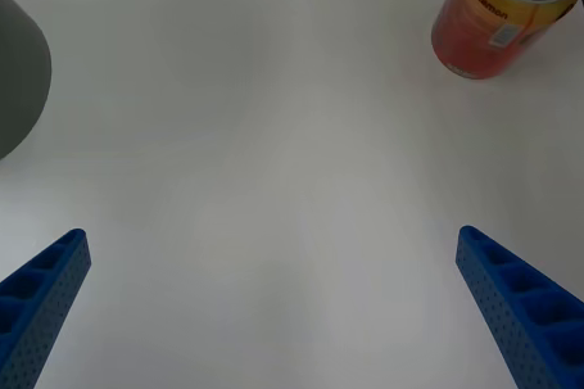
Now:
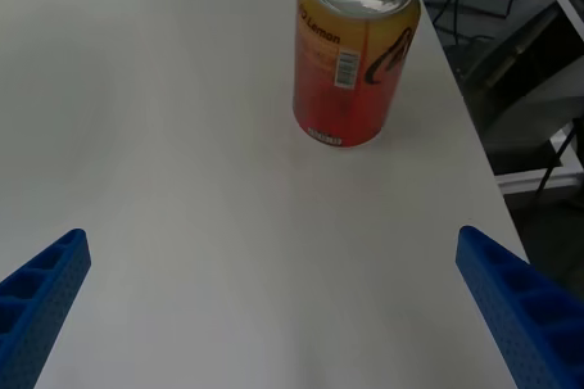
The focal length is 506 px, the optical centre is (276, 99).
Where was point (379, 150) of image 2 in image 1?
[507, 82]
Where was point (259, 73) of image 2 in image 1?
[398, 1]
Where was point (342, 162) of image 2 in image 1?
[473, 91]
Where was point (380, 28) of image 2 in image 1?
[547, 9]
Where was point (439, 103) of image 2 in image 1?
[568, 36]
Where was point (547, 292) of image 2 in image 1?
on the gripper
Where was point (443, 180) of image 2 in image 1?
[564, 112]
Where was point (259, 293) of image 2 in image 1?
[403, 200]
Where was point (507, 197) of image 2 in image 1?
out of view
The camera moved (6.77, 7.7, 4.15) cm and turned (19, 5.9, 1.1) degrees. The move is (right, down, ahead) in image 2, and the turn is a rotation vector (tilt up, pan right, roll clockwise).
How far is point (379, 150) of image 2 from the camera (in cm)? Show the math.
Match in image 1: (507, 82)
Lens distortion: small
With the camera's turn undone = (507, 82) rotated by (-19, -5.9, -1.1) degrees = (456, 248)
Parallax in y = 248 - 150 = 98 px
Pixels from centre = 248 - 99 = 149 px
Depth = (focal length * move down - pixels from centre * move ahead) / parallax = (506 * 7.7 - 149 * 4.15) / 98 = (3896.2 - 618.35) / 98 = 3277.85 / 98 = 33.4 cm
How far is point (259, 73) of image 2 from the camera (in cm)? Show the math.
Match in image 1: (398, 1)
Lens distortion: small
With the camera's turn undone = (398, 1) rotated by (-19, -5.9, -1.1) degrees = (342, 169)
Parallax in y = 169 - 73 = 96 px
Pixels from centre = 169 - 99 = 70 px
Depth = (focal length * move down - pixels from centre * move ahead) / parallax = (506 * 7.7 - 70 * 4.15) / 96 = (3896.2 - 290.5) / 96 = 3605.7 / 96 = 37.6 cm
